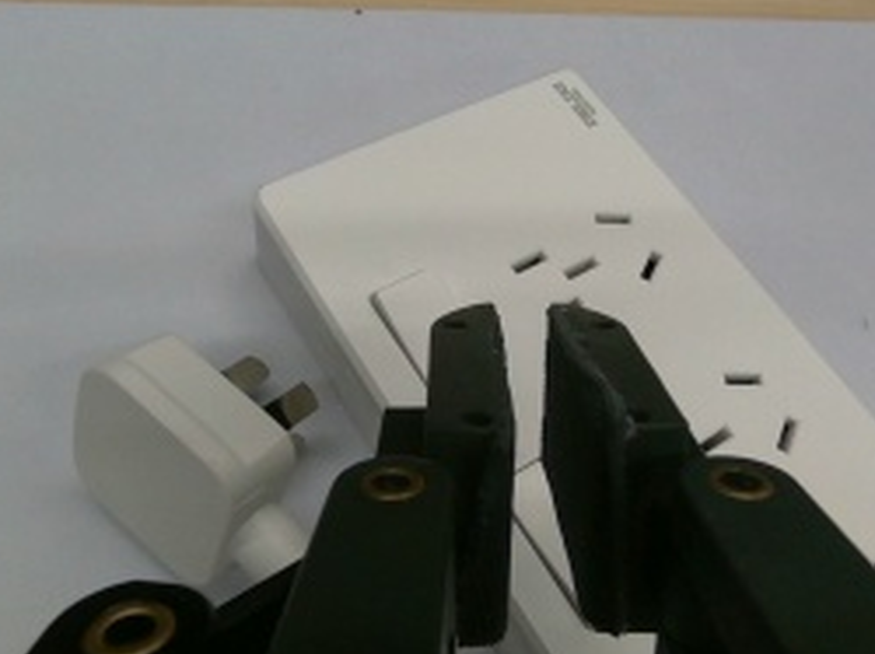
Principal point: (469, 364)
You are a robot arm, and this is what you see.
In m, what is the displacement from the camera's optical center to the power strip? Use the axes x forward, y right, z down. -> (0.163, 0.009, -0.034)
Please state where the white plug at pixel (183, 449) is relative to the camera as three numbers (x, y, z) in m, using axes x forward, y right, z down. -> (0.119, -0.045, 0.013)
